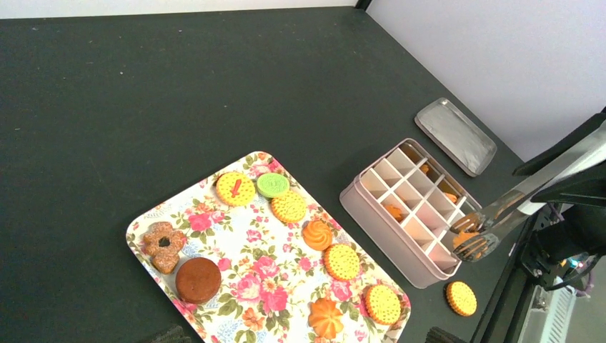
**Find the distance between the spot at (x=229, y=202) and the camera.
[A] 17.1 cm
[B] 37.3 cm**
[B]

**Calculate the distance from the spot at (x=63, y=108) to the spot at (x=279, y=199).
[A] 28.5 cm
[B] 13.6 cm**
[A]

**Please report the distance between the lens and the spot at (x=63, y=108).
[A] 78.3 cm
[B] 37.3 cm
[C] 17.8 cm
[D] 8.5 cm**
[B]

**The spot at (x=279, y=199) — depth?
[A] 40.9 cm
[B] 27.7 cm**
[A]

**does the spot at (x=406, y=204) exceed 80 cm in distance from the camera
[A] Yes
[B] No**
[B]

**Check whether the distance from the camera to the spot at (x=321, y=21) is below 100 cm.
[A] Yes
[B] No**
[A]

**Estimate depth: the spot at (x=404, y=110).
[A] 33.5 cm
[B] 69.8 cm**
[B]

**Camera-to-spot at (x=525, y=54) range?
[A] 37.8 cm
[B] 75.7 cm
[C] 18.8 cm
[D] 151.7 cm**
[B]

